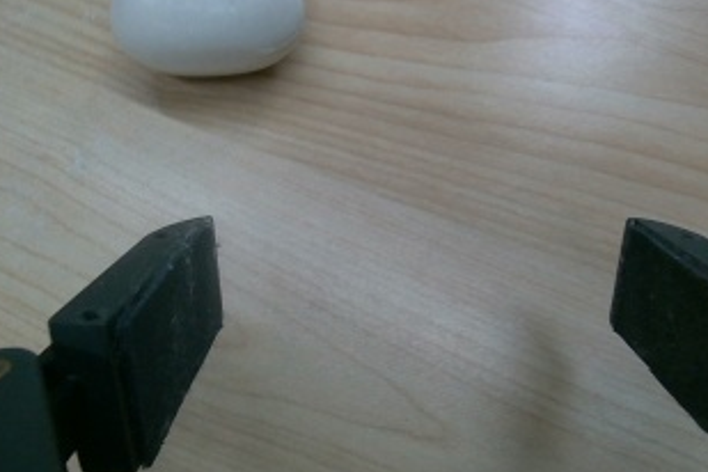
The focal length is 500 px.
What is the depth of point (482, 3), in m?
0.166
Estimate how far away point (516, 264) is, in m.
0.124
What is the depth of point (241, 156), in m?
0.135
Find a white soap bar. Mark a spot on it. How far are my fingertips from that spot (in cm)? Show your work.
Where the fingertips would meet: pixel (416, 246), depth ≈ 11.2 cm
White soap bar: pixel (207, 5), depth ≈ 12.4 cm
Forward = object depth - fingertip depth = 12.4 - 11.2 = 1.2 cm
Right of the fingertips ≈ -5.1 cm
Down from the fingertips ≈ -5.9 cm
Distance = √(forward² + right² + down²) = √(1.2² + (-5.1)² + (-5.9)²) = 7.9 cm
